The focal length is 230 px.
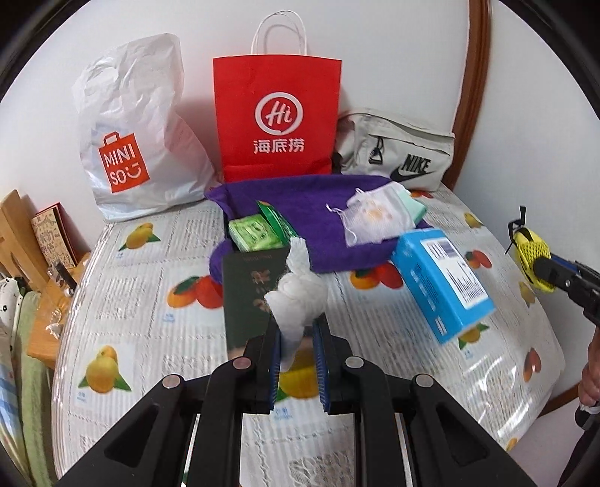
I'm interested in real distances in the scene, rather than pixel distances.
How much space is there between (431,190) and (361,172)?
23.2 centimetres

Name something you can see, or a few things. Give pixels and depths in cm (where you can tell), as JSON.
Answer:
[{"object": "white drawstring pouch", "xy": [379, 217], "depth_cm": 34.2}, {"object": "dark green book", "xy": [244, 296], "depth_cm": 20.7}, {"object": "white mesh pouch", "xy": [298, 296]}, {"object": "table", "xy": [143, 300], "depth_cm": 25.7}]

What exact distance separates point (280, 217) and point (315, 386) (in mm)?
253

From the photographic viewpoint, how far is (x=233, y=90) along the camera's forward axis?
0.305m

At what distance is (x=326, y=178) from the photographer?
1.435 ft

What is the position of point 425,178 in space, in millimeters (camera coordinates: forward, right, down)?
(487, 324, -204)

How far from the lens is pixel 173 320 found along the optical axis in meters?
0.245

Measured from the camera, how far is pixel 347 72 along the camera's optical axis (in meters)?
0.403

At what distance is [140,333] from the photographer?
0.737ft

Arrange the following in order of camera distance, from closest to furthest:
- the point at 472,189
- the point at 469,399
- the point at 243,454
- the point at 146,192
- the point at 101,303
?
the point at 243,454, the point at 469,399, the point at 101,303, the point at 146,192, the point at 472,189

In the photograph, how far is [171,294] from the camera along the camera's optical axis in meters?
0.270

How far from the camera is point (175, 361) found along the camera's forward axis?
0.692 feet

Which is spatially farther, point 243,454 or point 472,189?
point 472,189

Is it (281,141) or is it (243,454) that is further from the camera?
(281,141)

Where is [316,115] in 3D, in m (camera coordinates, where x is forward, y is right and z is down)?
(0.368, 0.038, -0.269)

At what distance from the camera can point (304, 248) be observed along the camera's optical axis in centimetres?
13.0

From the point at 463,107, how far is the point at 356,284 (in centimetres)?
71.9

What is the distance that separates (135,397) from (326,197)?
1.459 ft
